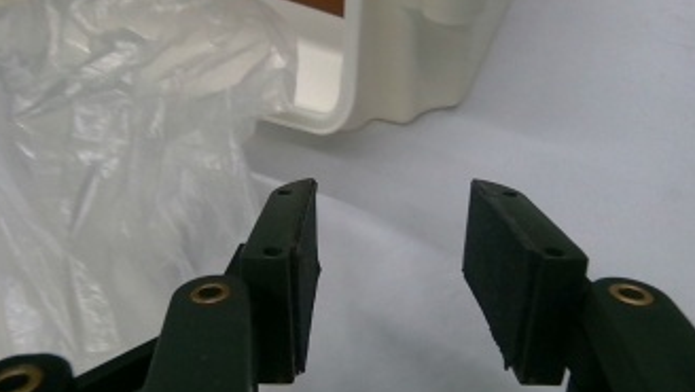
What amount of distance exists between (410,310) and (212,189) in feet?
0.277

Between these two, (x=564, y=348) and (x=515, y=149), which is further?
(x=515, y=149)

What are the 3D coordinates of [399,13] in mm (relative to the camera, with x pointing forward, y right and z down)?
(132, 15, -52)

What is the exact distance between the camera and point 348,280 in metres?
0.146

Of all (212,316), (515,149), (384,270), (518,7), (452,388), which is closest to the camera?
(212,316)

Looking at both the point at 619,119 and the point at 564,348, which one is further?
the point at 619,119

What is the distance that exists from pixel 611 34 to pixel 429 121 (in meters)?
0.092

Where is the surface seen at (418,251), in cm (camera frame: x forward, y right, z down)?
(14.8, 2.3, 1.8)

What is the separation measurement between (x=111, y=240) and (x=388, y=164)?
0.103 meters

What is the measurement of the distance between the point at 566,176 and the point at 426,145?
0.164ft

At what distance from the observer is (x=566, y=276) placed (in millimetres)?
71

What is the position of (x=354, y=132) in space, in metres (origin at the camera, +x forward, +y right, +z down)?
(0.182, 0.003, -0.025)

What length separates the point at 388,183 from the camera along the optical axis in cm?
16.5

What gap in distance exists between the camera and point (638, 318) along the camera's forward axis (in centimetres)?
6.3

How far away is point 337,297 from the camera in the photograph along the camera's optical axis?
14.3cm

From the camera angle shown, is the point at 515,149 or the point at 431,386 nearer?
the point at 431,386

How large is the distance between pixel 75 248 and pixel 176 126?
6.0 centimetres

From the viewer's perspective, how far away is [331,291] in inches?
5.68

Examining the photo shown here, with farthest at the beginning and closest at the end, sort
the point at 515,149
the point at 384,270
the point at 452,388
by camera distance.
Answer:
1. the point at 515,149
2. the point at 384,270
3. the point at 452,388

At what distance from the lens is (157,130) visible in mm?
189

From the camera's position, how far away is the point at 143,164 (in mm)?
181

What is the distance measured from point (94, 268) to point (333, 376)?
93 mm

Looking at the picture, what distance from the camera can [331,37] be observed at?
8.66 inches
